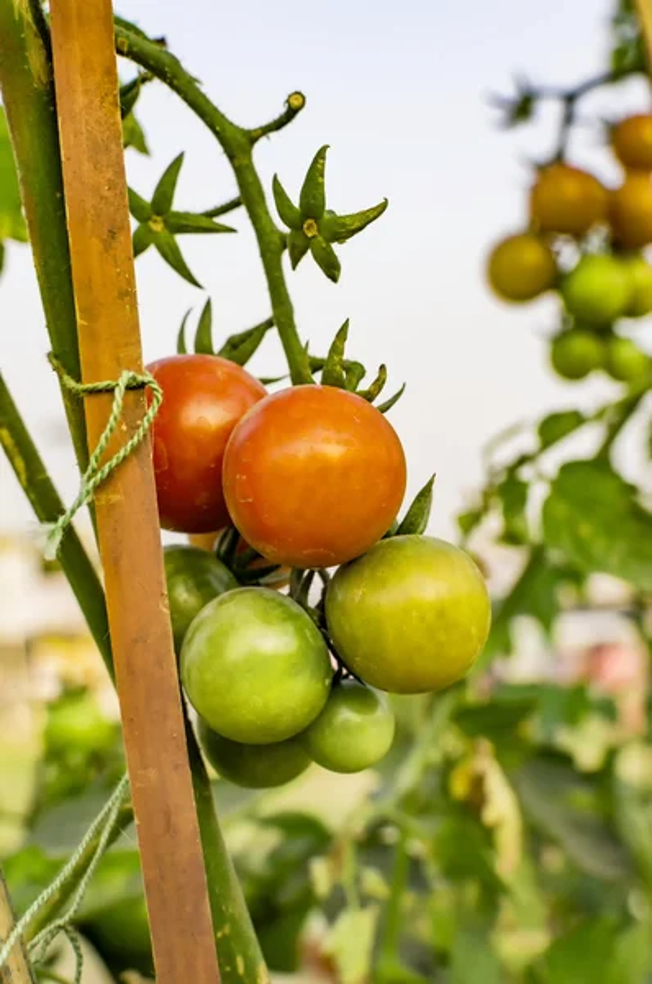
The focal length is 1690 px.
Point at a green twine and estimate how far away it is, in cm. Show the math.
Position in the image: (104, 440)
Edges: (51, 560), (130, 371)
Size in the image = √((130 − 51)² + (560 − 371)²) = 205 px
True size ≈ 3.5 cm
Depth = focal length × true size ÷ size in the image = 1690 × 3.5 ÷ 205 = 28.9 cm
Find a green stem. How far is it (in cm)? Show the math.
Position in the image: (243, 177)
Edges: (118, 27), (312, 381)
Size in the image = √((312 − 118)² + (381 − 27)²) = 404 px
True size ≈ 7.8 cm
Depth = focal length × true size ÷ size in the image = 1690 × 7.8 ÷ 404 = 32.6 cm
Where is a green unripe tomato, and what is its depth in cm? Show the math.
Position in the image: (408, 614)
Edges: (328, 625), (489, 602)
Size in the image = √((489 − 328)² + (625 − 602)²) = 163 px
True size ≈ 3.0 cm
Depth = focal length × true size ÷ size in the image = 1690 × 3.0 ÷ 163 = 31.1 cm
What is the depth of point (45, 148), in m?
0.291
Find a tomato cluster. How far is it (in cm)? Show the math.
Position in the image: (300, 528)
Edges: (225, 361), (359, 768)
Size in the image = √((359 − 225)² + (768 − 361)²) = 428 px
True size ≈ 7.9 cm
Depth = focal length × true size ÷ size in the image = 1690 × 7.9 ÷ 428 = 31.2 cm
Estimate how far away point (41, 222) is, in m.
0.293
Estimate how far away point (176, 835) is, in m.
0.291
